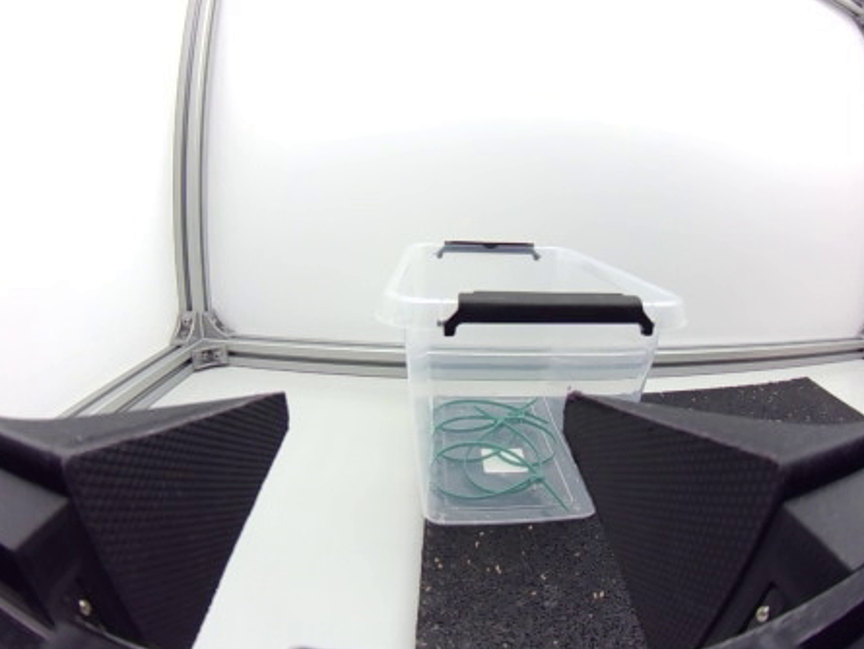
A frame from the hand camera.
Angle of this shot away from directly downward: 74 deg
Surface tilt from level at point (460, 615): 1 deg
